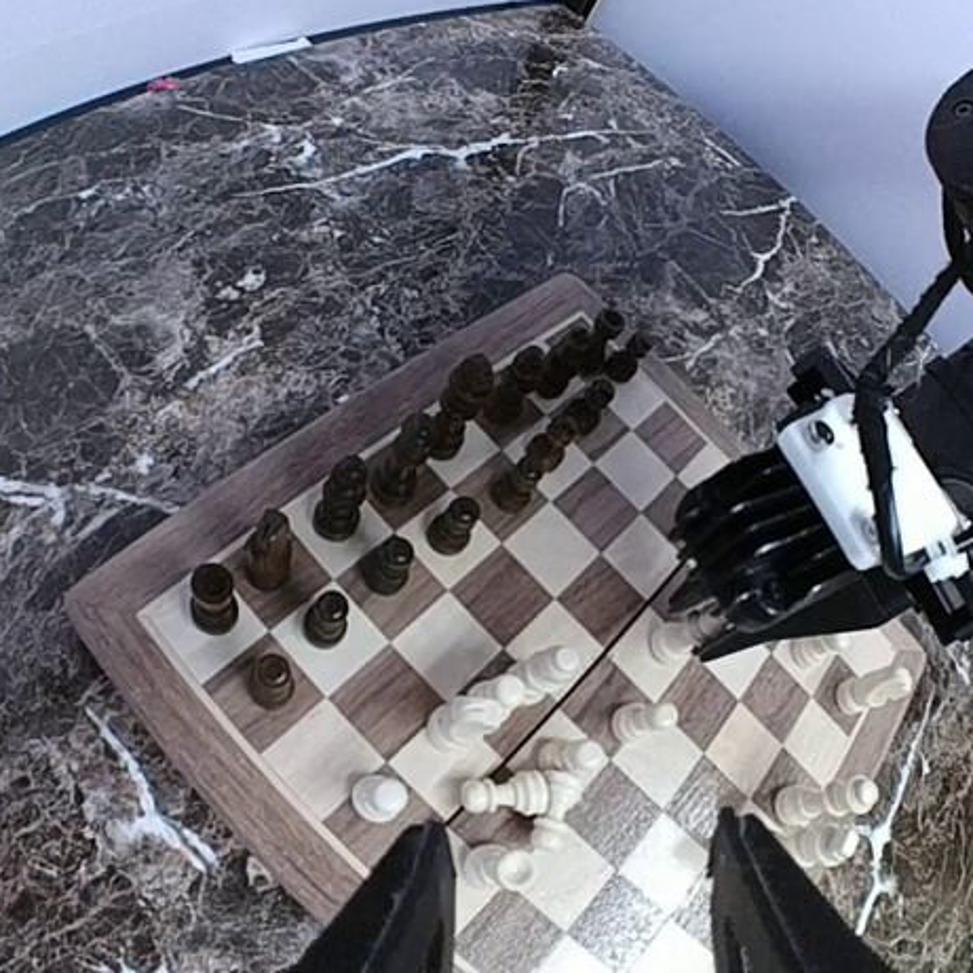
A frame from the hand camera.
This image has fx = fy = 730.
<question>Checking: how far is the white pawn located at (864, 693) from my camera right now (cm)?</question>
<answer>About 30.1 centimetres</answer>
<question>Tell me how much farther the gripper must advance to line up with the chessboard located at (573, 570). Give it in cm.</question>
<answer>About 18.6 centimetres</answer>
<question>Work out how far left or right the white pawn located at (864, 693) is from the claw. Give it in cm.</question>
<answer>Right 13.2 centimetres</answer>
